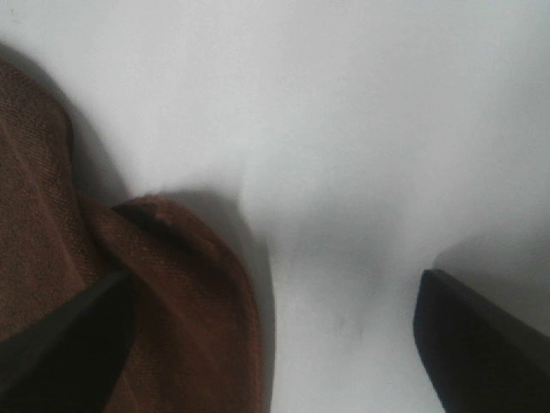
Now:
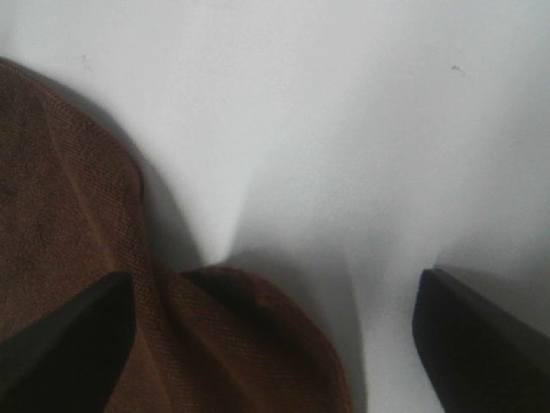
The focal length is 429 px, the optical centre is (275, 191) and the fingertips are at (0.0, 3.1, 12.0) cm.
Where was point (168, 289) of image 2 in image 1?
[93, 218]
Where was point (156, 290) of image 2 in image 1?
[81, 219]
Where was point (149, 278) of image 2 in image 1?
[72, 208]
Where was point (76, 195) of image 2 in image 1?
[6, 139]
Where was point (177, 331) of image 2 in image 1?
[104, 256]
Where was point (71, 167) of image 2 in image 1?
[0, 113]
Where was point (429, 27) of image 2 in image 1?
out of view
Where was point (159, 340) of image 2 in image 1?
[84, 263]
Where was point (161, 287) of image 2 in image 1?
[87, 217]
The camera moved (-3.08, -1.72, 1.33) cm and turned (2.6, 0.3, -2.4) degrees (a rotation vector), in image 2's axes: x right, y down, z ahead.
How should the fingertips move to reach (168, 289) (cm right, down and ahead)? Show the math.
In image 1: (93, 218)
Lens distortion: small
With the camera's turn undone = (93, 218) rotated by (-2.6, -0.3, 2.4) degrees = (88, 230)
Disparity in x = 88 - 168 = -80 px
Pixels from centre = 88 - 275 = -187 px
Depth = (focal length * move right - pixels from centre * move ahead) / disparity = (429 * (-3.08) - (-187) * 1.33) / (-80) = (-1321.32 - (-248.71)) / (-80) = -1072.61 / (-80) = 13.4 cm
Right of the camera = (x - centre x) * depth / focal length = (168 - 275) * 13.4 / 429 = -3.3 cm
Down from the camera = (y - centre y) * depth / focal length = (289 - 191) * 13.4 / 429 = 3.1 cm
Offset = (right, down, depth) - fingertips = (-3.3, 3.1, 13.4) - (0.0, 3.1, 12.0) = (-3.3, 0.0, 1.4) cm
If I closed now, would that point be between the fingertips? maybe
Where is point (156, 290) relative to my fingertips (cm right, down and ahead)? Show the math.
In image 1: (81, 219)
Lens distortion: small
With the camera's turn undone = (81, 219) rotated by (-2.6, -0.3, 2.4) degrees = (76, 230)
Disparity in x = 76 - 156 = -80 px
Pixels from centre = 76 - 275 = -199 px
Depth = (focal length * move right - pixels from centre * move ahead) / disparity = (429 * (-3.08) - (-199) * 1.33) / (-80) = (-1321.32 - (-264.67)) / (-80) = -1056.65 / (-80) = 13.2 cm
Right of the camera = (x - centre x) * depth / focal length = (156 - 275) * 13.2 / 429 = -3.7 cm
Down from the camera = (y - centre y) * depth / focal length = (290 - 191) * 13.2 / 429 = 3.0 cm
Offset = (right, down, depth) - fingertips = (-3.7, 3.0, 13.2) - (0.0, 3.1, 12.0) = (-3.7, -0.1, 1.2) cm
If I closed now, would that point be between the fingertips? maybe
